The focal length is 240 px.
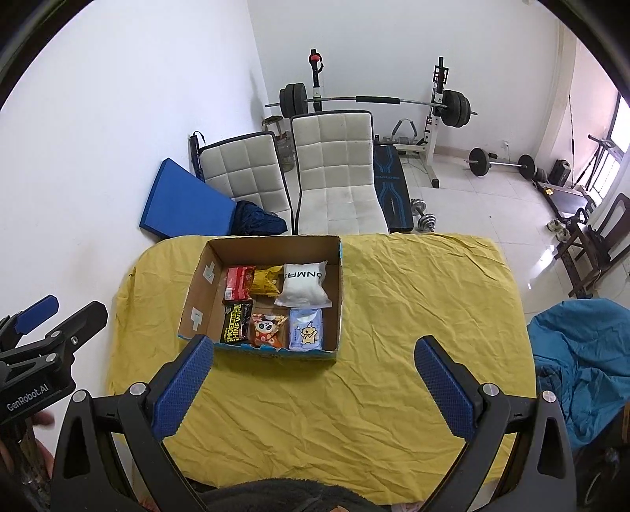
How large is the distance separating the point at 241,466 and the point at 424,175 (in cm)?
228.3

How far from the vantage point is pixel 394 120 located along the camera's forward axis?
180.8cm

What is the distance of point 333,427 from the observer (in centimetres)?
40.5

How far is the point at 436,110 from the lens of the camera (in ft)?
4.765

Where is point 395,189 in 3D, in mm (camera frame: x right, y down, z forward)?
(594, -552, 1576)

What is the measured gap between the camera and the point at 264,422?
1.381 ft

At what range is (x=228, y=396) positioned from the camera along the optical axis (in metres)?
0.453

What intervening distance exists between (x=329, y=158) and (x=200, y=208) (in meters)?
0.660

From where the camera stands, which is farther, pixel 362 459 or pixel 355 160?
pixel 355 160

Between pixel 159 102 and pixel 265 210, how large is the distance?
0.742 meters

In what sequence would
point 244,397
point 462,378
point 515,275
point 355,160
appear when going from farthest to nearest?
point 515,275, point 355,160, point 244,397, point 462,378

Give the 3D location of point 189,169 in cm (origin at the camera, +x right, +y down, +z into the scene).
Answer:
(-55.3, -44.7, 93.5)

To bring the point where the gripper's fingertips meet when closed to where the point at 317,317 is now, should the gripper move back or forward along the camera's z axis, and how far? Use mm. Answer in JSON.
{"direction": "forward", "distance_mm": 365}

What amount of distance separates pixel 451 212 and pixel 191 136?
70.61 inches

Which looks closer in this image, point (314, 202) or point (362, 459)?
point (362, 459)

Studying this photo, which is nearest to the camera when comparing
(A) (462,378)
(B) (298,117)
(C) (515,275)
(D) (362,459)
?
(A) (462,378)

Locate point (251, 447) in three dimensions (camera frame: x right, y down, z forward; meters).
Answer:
(-0.123, 0.368, 0.390)

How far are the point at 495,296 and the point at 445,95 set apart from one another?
1.723 metres

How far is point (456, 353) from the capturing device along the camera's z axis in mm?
444

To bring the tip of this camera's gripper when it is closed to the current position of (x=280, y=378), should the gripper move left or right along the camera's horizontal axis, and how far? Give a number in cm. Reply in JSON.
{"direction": "left", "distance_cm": 6.6}

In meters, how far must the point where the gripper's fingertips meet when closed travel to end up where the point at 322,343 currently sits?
0.361

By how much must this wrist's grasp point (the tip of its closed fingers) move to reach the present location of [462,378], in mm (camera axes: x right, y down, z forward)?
(56, 6, -57)

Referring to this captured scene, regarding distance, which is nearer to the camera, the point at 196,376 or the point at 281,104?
the point at 196,376

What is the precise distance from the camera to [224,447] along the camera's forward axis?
38.9 centimetres

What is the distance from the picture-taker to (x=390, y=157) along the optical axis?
1.722m

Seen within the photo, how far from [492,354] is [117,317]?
1.006 meters

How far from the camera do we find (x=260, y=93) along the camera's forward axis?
5.390 feet
